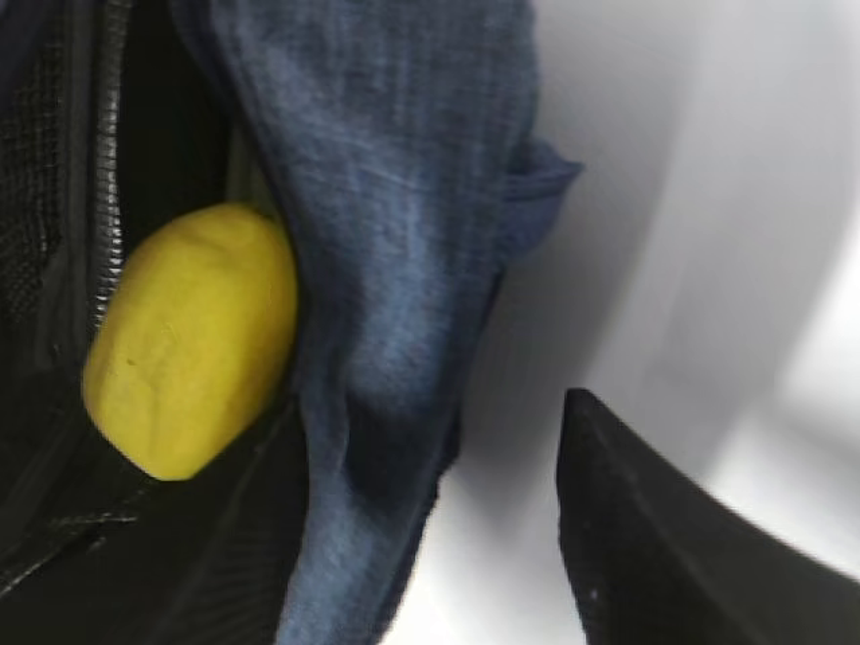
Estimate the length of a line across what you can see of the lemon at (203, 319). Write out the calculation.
True size: about 7.4 cm
Opposite edges: (140, 468), (251, 207)
Size in pixels = sqrt((251 - 140)^2 + (468 - 207)^2) = 284 px
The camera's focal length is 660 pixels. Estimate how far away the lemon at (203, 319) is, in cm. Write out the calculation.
Depth = focal length * true size / size in pixels = 660 * 7.4 / 284 = 17.2 cm
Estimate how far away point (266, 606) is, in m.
0.096
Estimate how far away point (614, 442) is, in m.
0.096
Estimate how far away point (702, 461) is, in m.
0.146
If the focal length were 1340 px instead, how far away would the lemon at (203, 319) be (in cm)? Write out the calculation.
Depth = focal length * true size / size in pixels = 1340 * 7.4 / 284 = 34.9 cm
